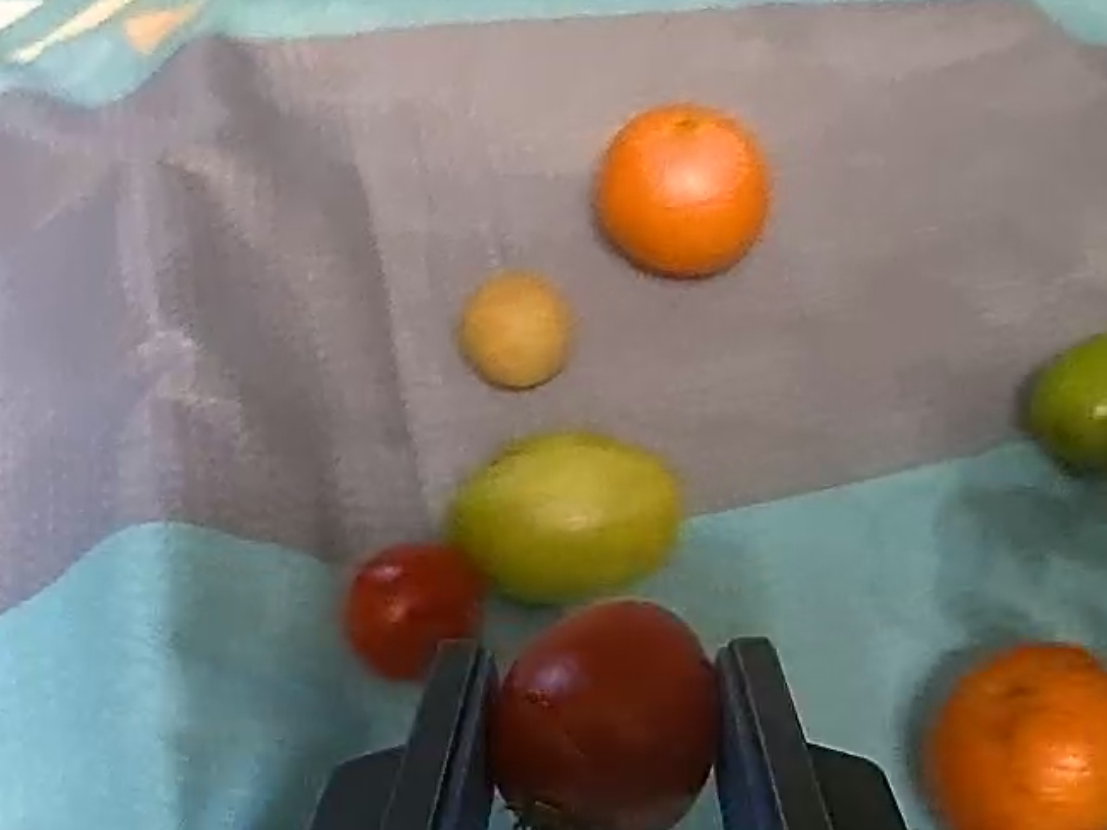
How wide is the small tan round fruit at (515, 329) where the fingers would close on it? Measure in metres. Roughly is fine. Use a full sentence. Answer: A grasp on the small tan round fruit at (515, 329) requires a jaw opening of about 0.03 m.
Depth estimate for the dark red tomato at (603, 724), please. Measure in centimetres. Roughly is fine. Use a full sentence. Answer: The depth of the dark red tomato at (603, 724) is 11 cm.
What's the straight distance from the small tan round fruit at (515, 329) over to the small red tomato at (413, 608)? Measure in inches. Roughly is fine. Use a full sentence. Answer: A straight line from the small tan round fruit at (515, 329) to the small red tomato at (413, 608) would be 3 in long.
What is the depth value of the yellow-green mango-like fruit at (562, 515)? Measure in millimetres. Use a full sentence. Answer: The yellow-green mango-like fruit at (562, 515) sits 196 mm from the camera.
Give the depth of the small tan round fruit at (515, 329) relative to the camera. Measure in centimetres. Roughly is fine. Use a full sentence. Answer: From the lens, the small tan round fruit at (515, 329) is about 24 cm away.
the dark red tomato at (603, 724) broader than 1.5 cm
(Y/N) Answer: Y
